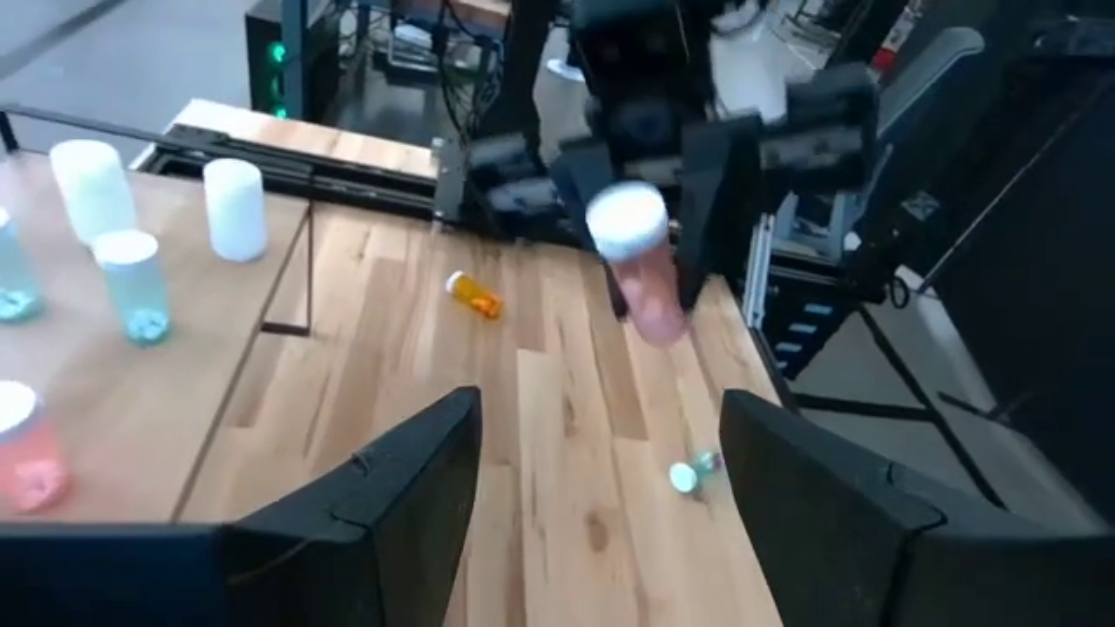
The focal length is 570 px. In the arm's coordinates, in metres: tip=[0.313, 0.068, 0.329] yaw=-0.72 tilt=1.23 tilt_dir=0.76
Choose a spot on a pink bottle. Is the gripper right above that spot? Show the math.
Pink bottle: pixel (621, 241)
Where the gripper would land: below the picture
Error right in the picture ≈ 0.016 m
Error up in the picture ≈ 0.097 m
Picture right, in the arm's axes = (cos(yaw), sin(yaw)) = (cos(-0.72), sin(-0.72)) = (0.752, -0.659)
Picture up, in the arm's axes = (-sin(yaw), cos(yaw)) = (0.659, 0.752)
Move = error right × picture right + error up × picture up = 0.016 × (0.752, -0.659) + 0.097 × (0.659, 0.752) = (0.076, 0.062) m
Target = tip + move = (0.313, 0.068) + (0.076, 0.062) = (0.389, 0.130) m
Distance to move = √(0.076² + 0.062²) = 0.098 m
Lined up (within 0.02 m)? 0.098 ≥ 0.02, so no
